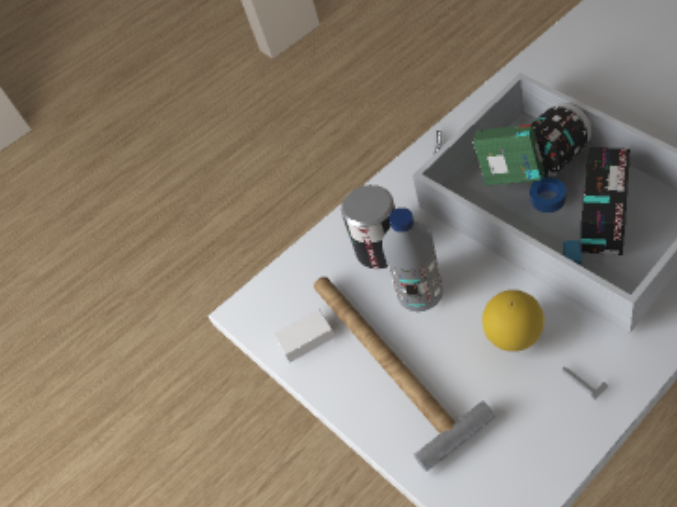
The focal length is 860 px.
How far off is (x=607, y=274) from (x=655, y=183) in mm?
185

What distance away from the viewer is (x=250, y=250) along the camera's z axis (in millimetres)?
2179

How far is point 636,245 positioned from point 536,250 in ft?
0.54

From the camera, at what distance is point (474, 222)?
1219 millimetres

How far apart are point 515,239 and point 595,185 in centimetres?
14.1

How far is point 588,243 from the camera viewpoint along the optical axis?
3.867ft

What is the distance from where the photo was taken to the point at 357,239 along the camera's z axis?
1.21 metres

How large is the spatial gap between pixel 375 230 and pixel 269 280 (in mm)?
198

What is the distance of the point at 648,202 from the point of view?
122.7cm

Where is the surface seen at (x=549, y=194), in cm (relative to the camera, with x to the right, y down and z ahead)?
(31.9, -9.0, 127.4)

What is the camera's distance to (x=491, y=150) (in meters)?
1.22

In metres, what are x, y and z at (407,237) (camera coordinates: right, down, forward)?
(0.089, -0.021, 1.098)

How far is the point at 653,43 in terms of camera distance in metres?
1.42

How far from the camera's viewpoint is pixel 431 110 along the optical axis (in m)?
2.33

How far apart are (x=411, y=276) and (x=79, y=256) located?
1360 millimetres

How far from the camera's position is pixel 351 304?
4.006 feet

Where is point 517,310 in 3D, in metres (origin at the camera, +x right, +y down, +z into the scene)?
(0.230, 0.073, 1.086)
